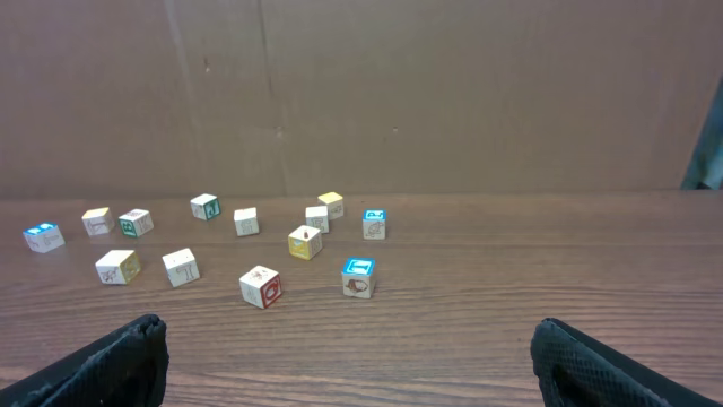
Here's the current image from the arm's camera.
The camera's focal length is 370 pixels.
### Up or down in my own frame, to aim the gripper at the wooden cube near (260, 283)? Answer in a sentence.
It's down in the gripper's frame.

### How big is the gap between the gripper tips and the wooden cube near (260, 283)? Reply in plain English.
Distance from the fingertips to the wooden cube near (260, 283): 30.3 centimeters.

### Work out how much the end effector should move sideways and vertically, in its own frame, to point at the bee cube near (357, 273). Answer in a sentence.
Move the gripper 0.2 centimeters to the left and 15.5 centimeters down.

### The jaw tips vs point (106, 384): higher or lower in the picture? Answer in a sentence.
The jaw tips are higher in the picture.

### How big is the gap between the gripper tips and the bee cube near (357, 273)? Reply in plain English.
Distance from the fingertips to the bee cube near (357, 273): 29.2 centimeters.

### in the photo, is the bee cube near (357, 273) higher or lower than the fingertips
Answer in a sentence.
In the photo, the bee cube near (357, 273) appears higher than the fingertips.

